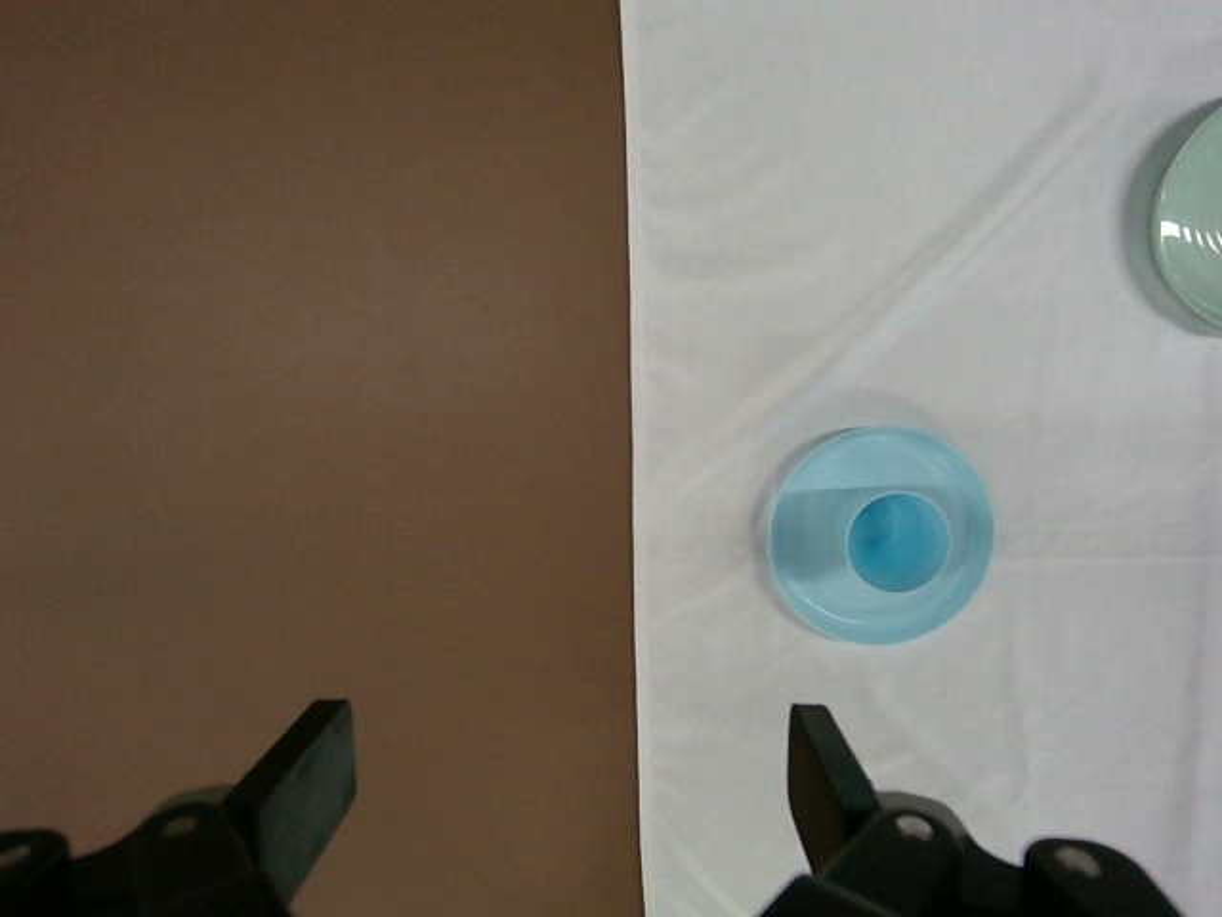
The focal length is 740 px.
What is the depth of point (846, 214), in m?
0.592
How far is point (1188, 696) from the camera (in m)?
0.636
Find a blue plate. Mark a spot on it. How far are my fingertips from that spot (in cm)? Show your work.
Where the fingertips would meet: at (570, 746), depth ≈ 16.4 cm
Blue plate: at (881, 535), depth ≈ 61.8 cm
Forward = object depth - fingertip depth = 61.8 - 16.4 = 45.4 cm
Right of the fingertips ≈ 23.1 cm
Down from the fingertips ≈ -0.4 cm
Straight-line distance = sqrt(forward^2 + right^2 + down^2) = sqrt(45.4^2 + 23.1^2 + (-0.4)^2) = 50.9 cm
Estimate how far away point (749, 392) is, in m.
0.613
